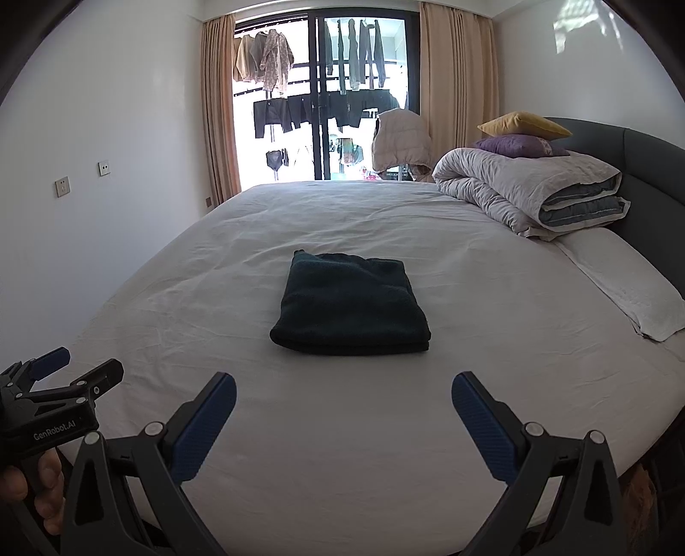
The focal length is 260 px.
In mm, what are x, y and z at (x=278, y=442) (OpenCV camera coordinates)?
(-78, 173, 270)

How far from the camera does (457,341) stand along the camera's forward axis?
0.408 m

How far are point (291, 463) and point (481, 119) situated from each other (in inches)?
114.11

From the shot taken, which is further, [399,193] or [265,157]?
[265,157]

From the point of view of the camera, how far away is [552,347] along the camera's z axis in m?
0.375

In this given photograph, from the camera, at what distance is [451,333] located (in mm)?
422

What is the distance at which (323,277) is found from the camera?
1.774ft

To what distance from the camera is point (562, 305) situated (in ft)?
1.568

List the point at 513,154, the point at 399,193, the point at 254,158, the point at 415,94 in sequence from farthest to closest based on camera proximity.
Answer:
the point at 254,158, the point at 415,94, the point at 399,193, the point at 513,154

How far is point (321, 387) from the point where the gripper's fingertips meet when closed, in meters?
0.229

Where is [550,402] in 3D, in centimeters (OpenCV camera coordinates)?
(31.6, 16.4, 28.6)

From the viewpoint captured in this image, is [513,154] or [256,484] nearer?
[256,484]

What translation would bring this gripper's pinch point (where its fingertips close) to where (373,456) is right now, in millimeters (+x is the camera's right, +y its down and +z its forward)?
(32, 145, 127)

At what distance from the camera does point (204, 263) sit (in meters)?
0.647

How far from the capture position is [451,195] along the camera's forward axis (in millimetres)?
1358

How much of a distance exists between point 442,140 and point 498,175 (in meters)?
1.533

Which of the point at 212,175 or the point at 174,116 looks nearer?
the point at 174,116

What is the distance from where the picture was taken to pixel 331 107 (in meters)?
2.513

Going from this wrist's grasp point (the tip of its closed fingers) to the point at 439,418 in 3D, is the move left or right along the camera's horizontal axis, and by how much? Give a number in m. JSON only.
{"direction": "right", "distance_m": 0.120}

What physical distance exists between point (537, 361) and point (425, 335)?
0.216 meters

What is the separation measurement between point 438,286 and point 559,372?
0.314 metres

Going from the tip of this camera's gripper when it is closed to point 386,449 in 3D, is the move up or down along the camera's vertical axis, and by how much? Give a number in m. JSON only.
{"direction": "down", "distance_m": 0.140}

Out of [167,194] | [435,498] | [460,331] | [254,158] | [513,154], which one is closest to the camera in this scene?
[435,498]

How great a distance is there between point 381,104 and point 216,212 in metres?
2.632

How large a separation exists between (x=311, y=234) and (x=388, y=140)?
1.725 metres

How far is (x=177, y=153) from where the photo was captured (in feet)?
5.324

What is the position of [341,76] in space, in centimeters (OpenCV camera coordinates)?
(-3.7, -249.2, 221.0)
